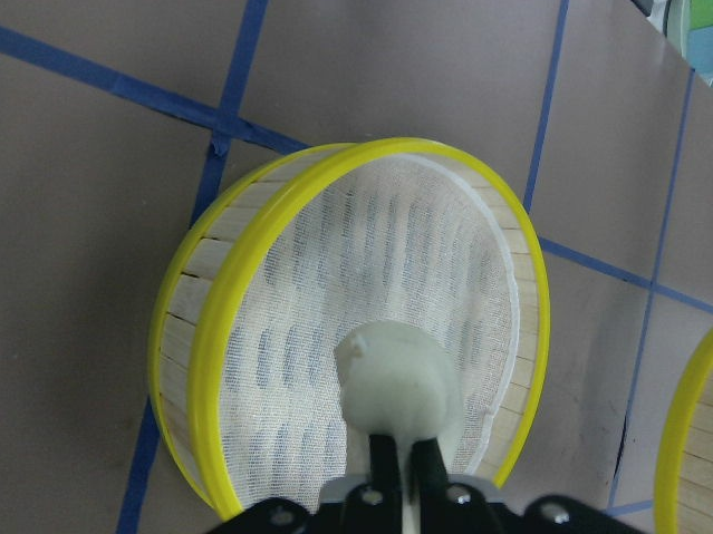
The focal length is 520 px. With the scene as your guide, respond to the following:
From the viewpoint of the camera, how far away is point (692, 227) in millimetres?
574

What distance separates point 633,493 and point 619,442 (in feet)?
0.250

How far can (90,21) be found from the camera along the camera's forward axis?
211 millimetres

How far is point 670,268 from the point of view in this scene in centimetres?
54.9

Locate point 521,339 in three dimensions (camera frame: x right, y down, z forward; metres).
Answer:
(0.105, 0.046, 0.327)

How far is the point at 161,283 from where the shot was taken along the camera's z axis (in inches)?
9.24

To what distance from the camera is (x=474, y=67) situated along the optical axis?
1.132 ft

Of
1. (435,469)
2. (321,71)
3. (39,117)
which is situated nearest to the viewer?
(435,469)

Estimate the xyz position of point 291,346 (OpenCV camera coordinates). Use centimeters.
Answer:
(-3.2, 3.9, 25.2)

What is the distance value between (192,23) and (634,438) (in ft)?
1.826

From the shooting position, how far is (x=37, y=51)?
7.94 inches

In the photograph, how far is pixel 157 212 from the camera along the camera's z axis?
234 mm

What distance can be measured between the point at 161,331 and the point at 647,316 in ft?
1.613

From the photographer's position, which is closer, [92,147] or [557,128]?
[92,147]

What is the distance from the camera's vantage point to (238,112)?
0.825 ft

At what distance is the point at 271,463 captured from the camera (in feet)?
0.825

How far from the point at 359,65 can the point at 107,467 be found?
0.241m

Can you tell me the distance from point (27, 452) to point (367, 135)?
22.6cm

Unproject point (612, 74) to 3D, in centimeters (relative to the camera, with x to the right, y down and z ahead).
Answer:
(22.3, -16.8, 44.7)

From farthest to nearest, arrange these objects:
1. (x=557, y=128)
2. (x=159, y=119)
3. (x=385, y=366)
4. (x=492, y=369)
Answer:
(x=557, y=128) > (x=492, y=369) > (x=159, y=119) > (x=385, y=366)

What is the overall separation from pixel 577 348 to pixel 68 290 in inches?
15.82
